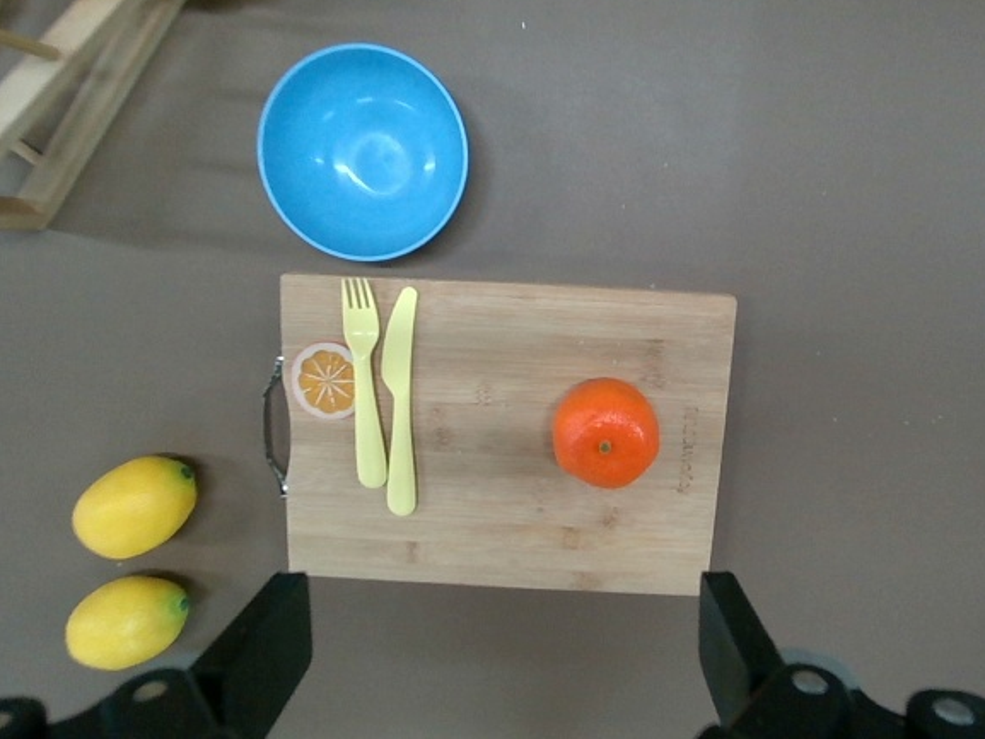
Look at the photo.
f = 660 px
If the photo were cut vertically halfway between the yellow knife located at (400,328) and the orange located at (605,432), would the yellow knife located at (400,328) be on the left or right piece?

left

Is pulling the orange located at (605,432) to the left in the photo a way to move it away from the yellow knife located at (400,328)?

no

